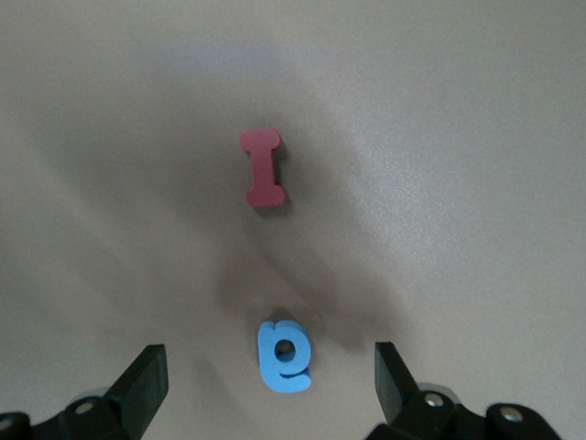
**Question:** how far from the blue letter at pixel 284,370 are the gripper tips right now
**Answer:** 1.1 cm

